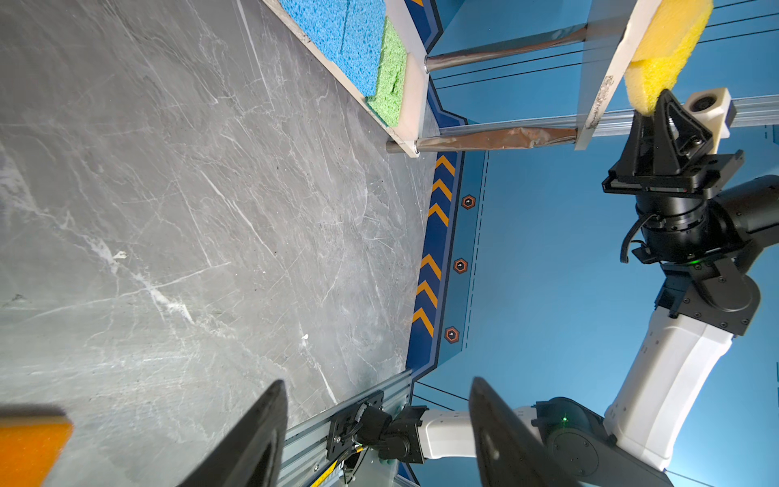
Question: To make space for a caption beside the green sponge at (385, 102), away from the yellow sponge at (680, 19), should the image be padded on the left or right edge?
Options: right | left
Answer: left

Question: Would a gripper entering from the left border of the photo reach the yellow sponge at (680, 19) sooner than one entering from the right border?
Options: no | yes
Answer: no

